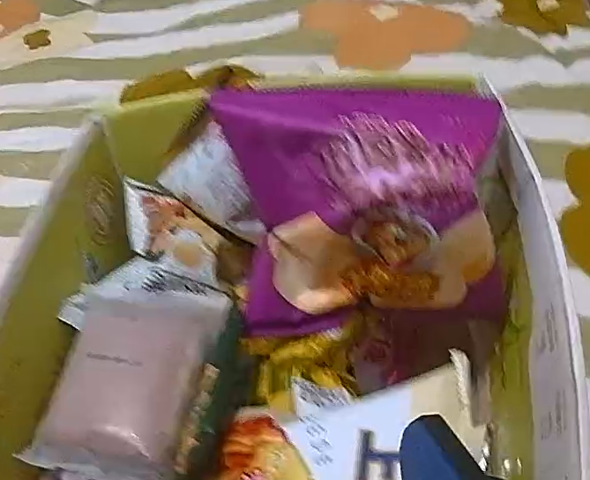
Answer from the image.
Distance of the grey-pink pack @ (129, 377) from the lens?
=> 228 millimetres
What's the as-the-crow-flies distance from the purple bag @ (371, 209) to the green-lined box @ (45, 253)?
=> 169 millimetres
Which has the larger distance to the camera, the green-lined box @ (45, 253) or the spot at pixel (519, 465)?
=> The green-lined box @ (45, 253)
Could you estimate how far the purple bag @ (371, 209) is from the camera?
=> 213 millimetres
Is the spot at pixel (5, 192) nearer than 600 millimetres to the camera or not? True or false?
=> False
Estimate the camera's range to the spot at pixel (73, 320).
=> 270 millimetres
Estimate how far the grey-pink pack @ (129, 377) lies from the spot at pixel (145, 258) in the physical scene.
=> 86 millimetres
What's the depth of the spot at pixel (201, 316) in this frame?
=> 252 millimetres
